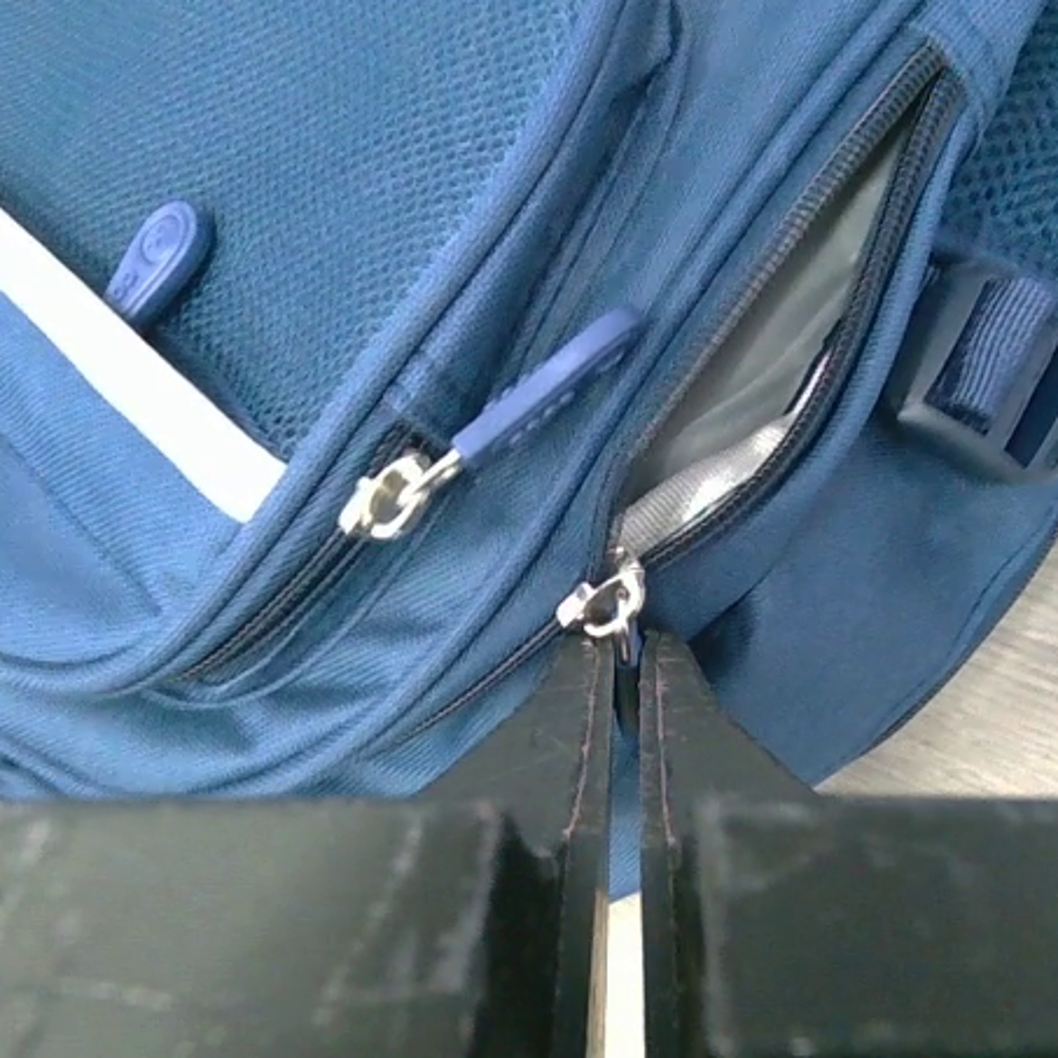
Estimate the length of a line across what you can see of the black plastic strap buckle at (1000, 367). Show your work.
Physical span ≈ 3.5 cm
Opposite edges: (965, 468), (1032, 281)
Span in the image = √((1032 - 965)² + (468 - 281)²) = 199 px
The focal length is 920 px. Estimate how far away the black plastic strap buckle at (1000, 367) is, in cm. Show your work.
Depth = focal length × physical span / span in the image = 920 × 3.5 / 199 = 16.2 cm
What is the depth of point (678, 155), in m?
0.129
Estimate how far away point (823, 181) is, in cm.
12.7
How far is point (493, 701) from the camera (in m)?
0.150
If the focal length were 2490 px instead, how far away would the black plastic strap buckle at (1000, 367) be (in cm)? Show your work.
Depth = focal length × physical span / span in the image = 2490 × 3.5 / 199 = 43.8 cm
